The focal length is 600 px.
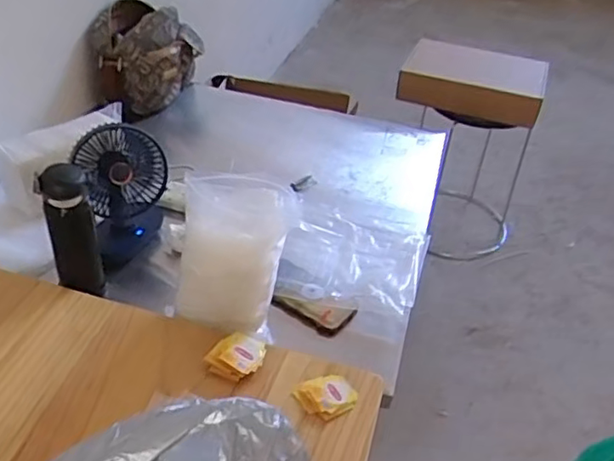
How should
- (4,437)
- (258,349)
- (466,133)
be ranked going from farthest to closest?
(466,133)
(258,349)
(4,437)

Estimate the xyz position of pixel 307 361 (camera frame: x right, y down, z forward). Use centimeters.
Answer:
(0.1, 17.6, 80.4)

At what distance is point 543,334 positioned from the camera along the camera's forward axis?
1586mm

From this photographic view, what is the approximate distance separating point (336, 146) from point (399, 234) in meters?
0.340

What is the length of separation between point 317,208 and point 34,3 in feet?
2.487

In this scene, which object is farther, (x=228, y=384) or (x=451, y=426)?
(x=451, y=426)

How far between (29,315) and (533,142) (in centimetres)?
201.7

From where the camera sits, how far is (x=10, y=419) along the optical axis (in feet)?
2.262

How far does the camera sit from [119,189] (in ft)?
3.337

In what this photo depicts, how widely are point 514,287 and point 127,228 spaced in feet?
3.865

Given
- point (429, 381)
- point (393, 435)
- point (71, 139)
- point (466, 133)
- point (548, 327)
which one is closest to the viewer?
point (71, 139)

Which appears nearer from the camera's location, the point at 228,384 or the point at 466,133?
the point at 228,384

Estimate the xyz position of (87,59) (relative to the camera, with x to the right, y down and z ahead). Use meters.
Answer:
(-0.510, -0.396, 1.390)

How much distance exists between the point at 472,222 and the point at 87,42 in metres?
1.291

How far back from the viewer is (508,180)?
6.962ft

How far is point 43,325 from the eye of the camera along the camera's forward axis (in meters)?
0.808

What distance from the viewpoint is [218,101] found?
1.542m

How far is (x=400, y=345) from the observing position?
91.8 cm

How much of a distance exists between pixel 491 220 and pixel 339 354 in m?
1.250

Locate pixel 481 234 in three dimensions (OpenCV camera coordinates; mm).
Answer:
(567, 12, 1941)

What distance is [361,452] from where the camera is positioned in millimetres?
716

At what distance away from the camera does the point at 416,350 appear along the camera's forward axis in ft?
4.980

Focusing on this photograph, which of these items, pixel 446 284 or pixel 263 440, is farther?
pixel 446 284
